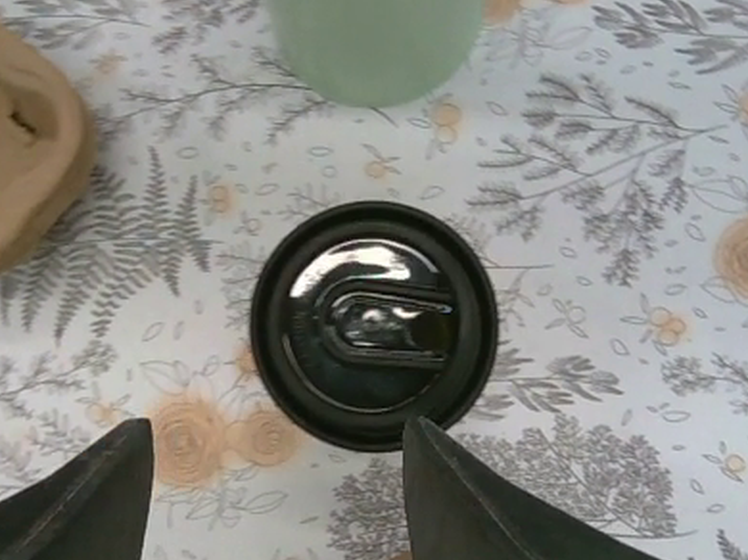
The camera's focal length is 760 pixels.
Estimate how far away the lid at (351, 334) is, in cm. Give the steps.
True span ≈ 8.5 cm
Edge pixels: (261, 376), (484, 273)
Span in the image = √((484 - 261)² + (376 - 273)²) = 246 px
Distance from the camera = focal length · true span / span in the image = 760 · 8.5 / 246 = 26.3 cm
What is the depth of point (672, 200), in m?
0.344
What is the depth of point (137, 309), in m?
0.378
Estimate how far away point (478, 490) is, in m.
0.103
